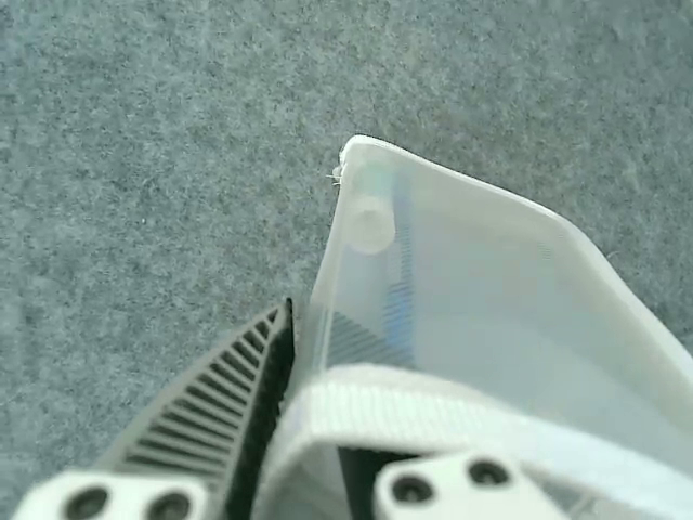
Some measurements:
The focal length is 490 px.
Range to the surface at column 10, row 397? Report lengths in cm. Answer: Approx. 22.1cm.
